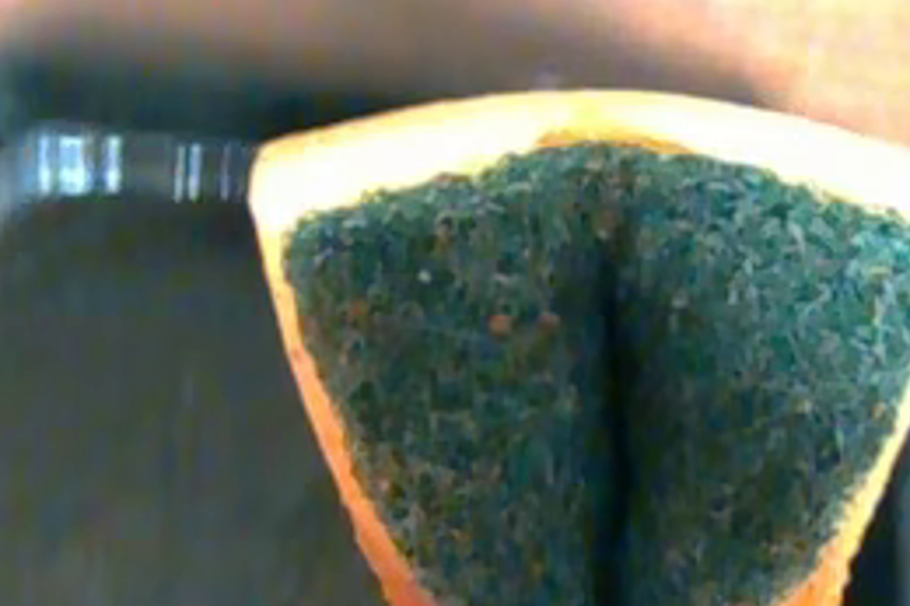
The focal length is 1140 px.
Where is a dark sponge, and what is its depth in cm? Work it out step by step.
Location: (621, 324)
Edge pixels: (379, 512), (902, 221)
Size in the image = sqrt((902 - 379)^2 + (512 - 221)^2) = 599 px
Actual size ≈ 4.4 cm
Depth = focal length * actual size / size in the image = 1140 * 4.4 / 599 = 8.4 cm
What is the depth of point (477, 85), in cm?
25.5
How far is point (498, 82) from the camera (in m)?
0.256
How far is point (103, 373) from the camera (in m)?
0.222
